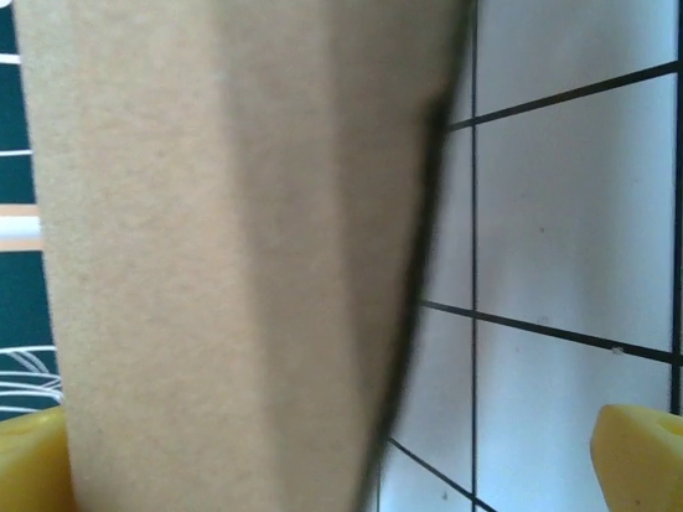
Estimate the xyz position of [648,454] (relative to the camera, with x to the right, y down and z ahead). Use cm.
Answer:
(5.0, 3.2, 7.9)

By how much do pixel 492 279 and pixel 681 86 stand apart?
0.114 m

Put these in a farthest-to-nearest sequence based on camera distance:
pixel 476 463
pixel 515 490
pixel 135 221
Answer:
1. pixel 476 463
2. pixel 515 490
3. pixel 135 221

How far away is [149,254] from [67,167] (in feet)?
0.050

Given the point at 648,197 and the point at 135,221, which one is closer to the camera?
the point at 135,221

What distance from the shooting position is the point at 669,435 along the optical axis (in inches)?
3.00

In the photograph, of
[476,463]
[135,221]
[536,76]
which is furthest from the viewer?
[476,463]

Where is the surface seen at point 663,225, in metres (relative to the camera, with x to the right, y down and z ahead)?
(0.112, -0.011, 0.168)

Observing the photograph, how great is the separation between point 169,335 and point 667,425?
3.16 inches

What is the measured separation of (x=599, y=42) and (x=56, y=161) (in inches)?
7.76

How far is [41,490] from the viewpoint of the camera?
0.241ft

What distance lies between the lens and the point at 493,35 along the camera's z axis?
0.234 metres

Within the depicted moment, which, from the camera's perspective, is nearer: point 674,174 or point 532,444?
point 674,174

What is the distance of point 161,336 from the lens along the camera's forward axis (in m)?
0.064

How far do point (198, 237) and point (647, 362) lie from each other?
17.6cm

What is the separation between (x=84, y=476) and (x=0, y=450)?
0.013 metres

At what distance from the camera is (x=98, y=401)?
0.067m

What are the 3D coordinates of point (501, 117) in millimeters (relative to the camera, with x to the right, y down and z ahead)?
(77, -67, 233)

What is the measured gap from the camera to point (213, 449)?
0.068 meters

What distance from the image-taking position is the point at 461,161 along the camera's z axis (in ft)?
0.850

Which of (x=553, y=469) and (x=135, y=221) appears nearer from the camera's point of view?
(x=135, y=221)

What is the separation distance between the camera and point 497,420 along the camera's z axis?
9.63 inches

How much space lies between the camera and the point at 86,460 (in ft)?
0.233
